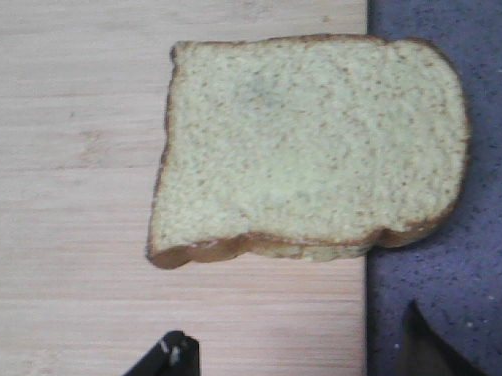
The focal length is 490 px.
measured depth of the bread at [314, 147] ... 22.4 cm
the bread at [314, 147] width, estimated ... 13.8 cm
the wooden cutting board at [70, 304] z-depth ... 22.9 cm
